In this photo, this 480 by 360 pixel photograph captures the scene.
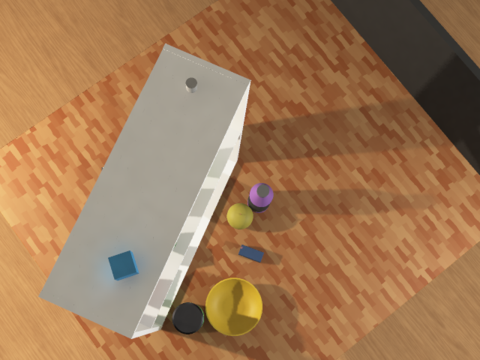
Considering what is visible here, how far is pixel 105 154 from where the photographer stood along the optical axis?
1661 mm

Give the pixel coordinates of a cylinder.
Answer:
(191, 85)

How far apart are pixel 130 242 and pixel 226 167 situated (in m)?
0.66

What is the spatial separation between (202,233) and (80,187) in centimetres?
34.0

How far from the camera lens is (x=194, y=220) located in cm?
133.5

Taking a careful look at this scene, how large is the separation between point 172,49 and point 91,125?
0.64 metres

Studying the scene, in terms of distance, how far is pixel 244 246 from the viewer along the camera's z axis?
5.262 ft

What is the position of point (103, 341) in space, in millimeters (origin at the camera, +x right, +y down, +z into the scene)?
(-339, 402, 1562)

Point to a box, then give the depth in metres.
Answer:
(250,253), 1.601 metres

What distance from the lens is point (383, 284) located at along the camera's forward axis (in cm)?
162.2

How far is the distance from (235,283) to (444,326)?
1.16 m

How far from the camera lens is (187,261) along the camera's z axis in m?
1.60

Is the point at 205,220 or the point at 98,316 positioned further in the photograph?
the point at 205,220

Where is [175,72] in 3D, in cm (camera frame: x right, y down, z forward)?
(-11.3, -18.8, 109.8)

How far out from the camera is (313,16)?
177.0cm

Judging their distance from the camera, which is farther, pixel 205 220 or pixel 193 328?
pixel 205 220

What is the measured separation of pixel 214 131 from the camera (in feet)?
3.54

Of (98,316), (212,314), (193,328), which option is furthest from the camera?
(212,314)

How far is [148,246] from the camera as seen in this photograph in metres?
1.03
